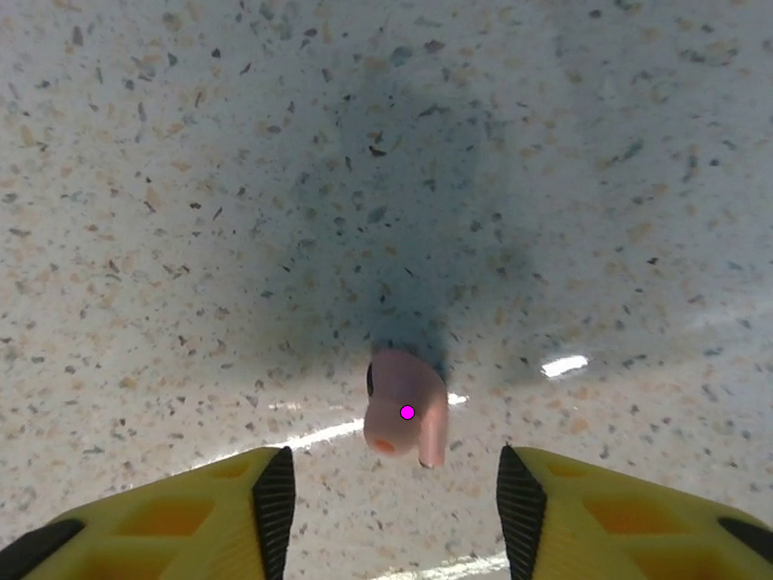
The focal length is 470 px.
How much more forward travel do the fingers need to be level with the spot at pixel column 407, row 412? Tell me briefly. Still 0.8 cm.
